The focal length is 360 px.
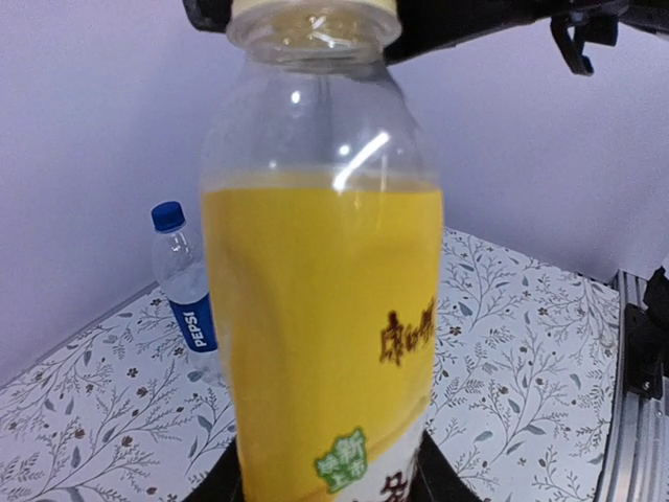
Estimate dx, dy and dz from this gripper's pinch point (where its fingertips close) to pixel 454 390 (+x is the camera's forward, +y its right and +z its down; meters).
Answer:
(0.302, 0.151, 0.125)

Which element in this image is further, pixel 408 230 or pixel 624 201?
pixel 624 201

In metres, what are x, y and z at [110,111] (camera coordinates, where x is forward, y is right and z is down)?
(0.436, -0.329, -0.201)

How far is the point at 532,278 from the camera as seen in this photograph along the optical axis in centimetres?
56.5

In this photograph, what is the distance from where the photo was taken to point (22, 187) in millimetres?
361

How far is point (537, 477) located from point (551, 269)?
0.41m

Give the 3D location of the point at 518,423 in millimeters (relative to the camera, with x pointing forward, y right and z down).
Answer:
(345, 222, 208)

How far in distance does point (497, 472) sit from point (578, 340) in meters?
0.26

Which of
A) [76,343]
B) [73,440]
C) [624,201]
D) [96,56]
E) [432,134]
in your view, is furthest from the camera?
[432,134]

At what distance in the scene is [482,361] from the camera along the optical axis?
0.43 meters

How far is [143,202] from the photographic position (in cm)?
53.8

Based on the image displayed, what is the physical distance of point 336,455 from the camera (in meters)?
0.04

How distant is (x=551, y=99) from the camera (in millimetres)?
515

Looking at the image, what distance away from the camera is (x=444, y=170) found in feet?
2.35

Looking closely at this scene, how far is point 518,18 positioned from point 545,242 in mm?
693

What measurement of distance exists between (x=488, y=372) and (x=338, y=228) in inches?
17.78

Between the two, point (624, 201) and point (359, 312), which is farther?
point (624, 201)

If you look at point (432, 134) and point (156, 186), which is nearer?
point (156, 186)

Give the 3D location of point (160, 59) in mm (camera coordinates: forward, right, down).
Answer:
(468, -271, -297)

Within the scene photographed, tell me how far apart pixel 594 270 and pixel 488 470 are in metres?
0.52

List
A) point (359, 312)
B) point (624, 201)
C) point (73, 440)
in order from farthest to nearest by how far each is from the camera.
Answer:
point (624, 201), point (73, 440), point (359, 312)

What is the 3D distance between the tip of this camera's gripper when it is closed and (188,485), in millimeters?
322

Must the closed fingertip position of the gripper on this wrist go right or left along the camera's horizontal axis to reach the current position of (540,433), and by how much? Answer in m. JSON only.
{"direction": "right", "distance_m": 0.245}

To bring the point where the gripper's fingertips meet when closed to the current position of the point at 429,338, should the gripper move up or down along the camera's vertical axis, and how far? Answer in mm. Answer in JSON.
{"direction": "up", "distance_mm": 37}

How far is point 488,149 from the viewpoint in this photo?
0.63 meters

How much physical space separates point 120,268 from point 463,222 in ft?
2.26

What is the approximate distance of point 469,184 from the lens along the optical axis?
27.37 inches
